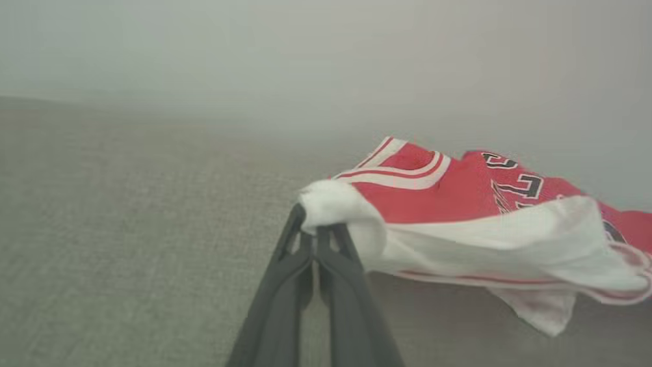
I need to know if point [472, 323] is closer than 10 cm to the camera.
No.
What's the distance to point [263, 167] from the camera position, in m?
0.286 m.
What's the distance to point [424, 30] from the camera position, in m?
0.371 m.
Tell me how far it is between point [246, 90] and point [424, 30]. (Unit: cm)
23.9 cm.
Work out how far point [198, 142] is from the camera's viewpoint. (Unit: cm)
29.4 cm.
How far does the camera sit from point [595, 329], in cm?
22.9 cm.
